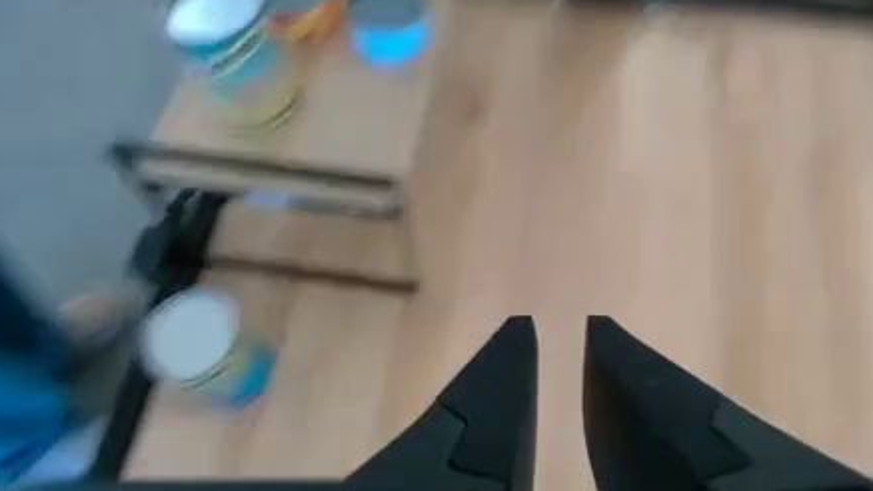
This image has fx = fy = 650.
[INFO] width (the white-topped can located at (x=204, y=354)): 6.9 cm
[INFO] physical length of the white-topped can located at (x=204, y=354): 10.3 cm
[INFO] camera-to-large silver-topped can located at (x=216, y=14) distance: 41.4 cm
